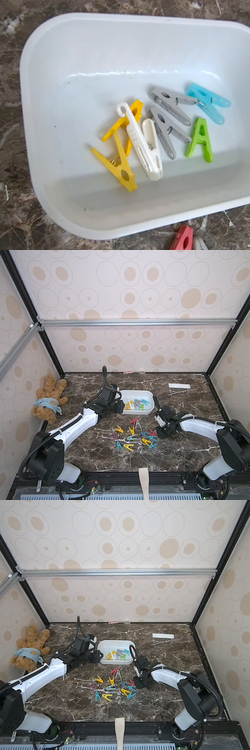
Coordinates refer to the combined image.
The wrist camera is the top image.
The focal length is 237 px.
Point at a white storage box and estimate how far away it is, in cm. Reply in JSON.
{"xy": [29, 92], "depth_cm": 16.3}
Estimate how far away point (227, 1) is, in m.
0.333
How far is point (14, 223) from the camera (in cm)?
20.2
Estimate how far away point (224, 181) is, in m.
0.267
